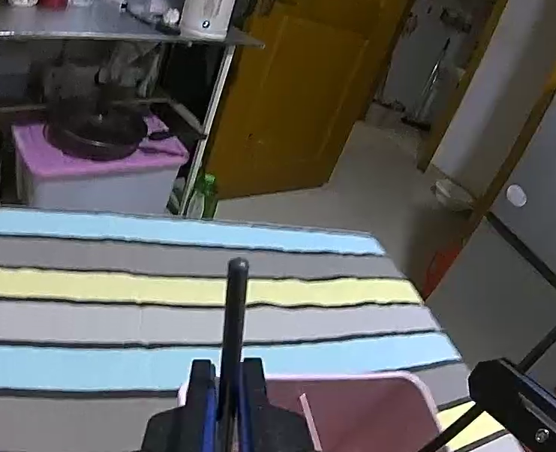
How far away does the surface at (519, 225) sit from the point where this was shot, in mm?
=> approximately 1120 millimeters
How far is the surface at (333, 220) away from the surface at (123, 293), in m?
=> approximately 1.767 meters
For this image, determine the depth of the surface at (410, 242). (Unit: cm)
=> approximately 223.4 centimeters
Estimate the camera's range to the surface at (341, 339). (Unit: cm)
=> approximately 46.5 centimeters
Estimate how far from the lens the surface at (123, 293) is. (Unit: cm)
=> approximately 41.4 centimeters
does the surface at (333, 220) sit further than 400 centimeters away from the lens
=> nope
